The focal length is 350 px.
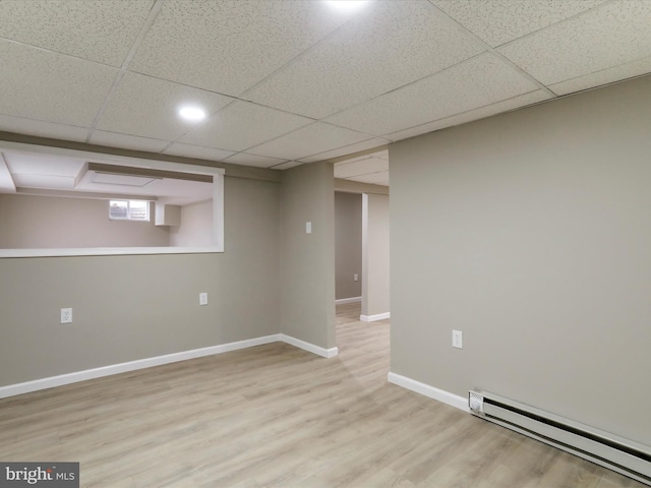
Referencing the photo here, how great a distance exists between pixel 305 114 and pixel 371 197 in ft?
11.0

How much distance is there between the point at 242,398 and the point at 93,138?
2.51 meters

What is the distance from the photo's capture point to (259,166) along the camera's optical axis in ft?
13.8

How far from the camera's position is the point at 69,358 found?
3.15 metres

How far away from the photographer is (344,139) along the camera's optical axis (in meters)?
2.99

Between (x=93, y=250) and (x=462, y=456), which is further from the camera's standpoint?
(x=93, y=250)

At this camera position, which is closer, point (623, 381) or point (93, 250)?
point (623, 381)

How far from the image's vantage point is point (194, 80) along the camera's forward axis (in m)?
1.89

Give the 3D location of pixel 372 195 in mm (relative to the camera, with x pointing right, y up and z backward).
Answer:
(754, 770, -5645)

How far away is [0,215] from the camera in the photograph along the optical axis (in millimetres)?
6797

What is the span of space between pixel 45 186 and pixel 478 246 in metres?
7.72

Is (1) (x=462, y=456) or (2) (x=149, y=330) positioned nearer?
(1) (x=462, y=456)

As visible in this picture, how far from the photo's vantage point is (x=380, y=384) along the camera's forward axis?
3113 mm

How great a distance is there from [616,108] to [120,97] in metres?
2.83

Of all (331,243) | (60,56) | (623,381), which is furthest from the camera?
(331,243)

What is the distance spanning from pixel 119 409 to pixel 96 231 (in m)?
6.61

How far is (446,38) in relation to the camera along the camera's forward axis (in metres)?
1.49

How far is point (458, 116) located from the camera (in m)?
2.44

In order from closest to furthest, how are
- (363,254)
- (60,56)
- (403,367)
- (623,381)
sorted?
(60,56), (623,381), (403,367), (363,254)

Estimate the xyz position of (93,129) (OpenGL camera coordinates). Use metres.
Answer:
(-1.81, 0.89, -2.75)

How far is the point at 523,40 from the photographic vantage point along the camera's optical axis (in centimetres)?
150

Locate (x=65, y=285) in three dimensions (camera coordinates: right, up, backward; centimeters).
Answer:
(-231, -37, -315)

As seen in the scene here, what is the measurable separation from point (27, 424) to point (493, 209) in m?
3.53
